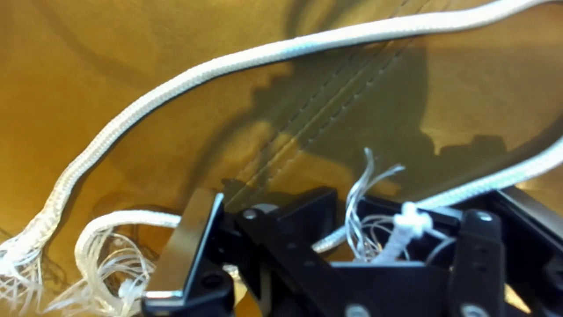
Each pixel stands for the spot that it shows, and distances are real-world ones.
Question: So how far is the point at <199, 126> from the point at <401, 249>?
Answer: Just about 98 mm.

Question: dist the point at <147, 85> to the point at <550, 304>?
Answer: About 159 mm.

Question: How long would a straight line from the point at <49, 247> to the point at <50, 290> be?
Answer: approx 26 mm

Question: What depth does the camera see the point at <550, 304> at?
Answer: That's 90 mm.

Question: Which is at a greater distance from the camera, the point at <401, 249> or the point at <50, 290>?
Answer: It would be the point at <50, 290>.

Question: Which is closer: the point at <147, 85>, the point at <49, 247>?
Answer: The point at <147, 85> is closer.

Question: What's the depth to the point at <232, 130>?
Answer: Maybe 142 mm.

